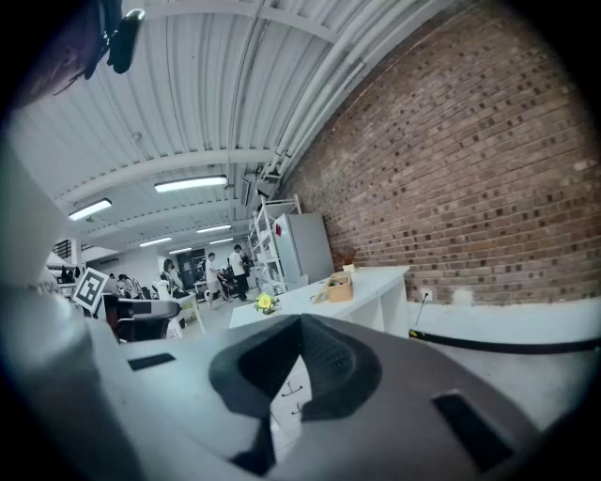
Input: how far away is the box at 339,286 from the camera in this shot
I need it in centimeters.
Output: 70.1 centimeters
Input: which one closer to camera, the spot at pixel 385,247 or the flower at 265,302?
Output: the flower at 265,302
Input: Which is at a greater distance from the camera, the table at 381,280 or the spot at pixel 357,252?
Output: the spot at pixel 357,252
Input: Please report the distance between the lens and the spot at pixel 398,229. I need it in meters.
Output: 1.078 meters
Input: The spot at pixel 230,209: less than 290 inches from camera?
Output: yes
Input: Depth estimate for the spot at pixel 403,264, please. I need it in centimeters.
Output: 108.6 centimeters
